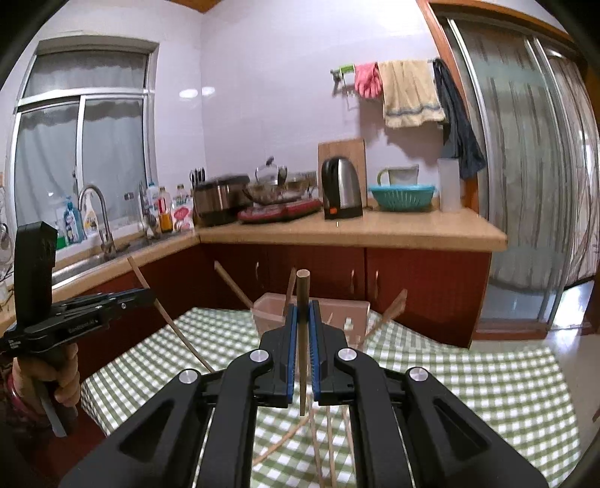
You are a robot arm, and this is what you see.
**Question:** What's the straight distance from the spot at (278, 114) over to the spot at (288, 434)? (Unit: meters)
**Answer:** about 1.435m

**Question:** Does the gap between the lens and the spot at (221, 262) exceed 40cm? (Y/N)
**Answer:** Y

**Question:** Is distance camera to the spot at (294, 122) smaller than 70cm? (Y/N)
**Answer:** N

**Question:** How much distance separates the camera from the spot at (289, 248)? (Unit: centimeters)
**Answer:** about 75.0cm

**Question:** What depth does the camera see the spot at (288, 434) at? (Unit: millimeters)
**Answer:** about 260mm

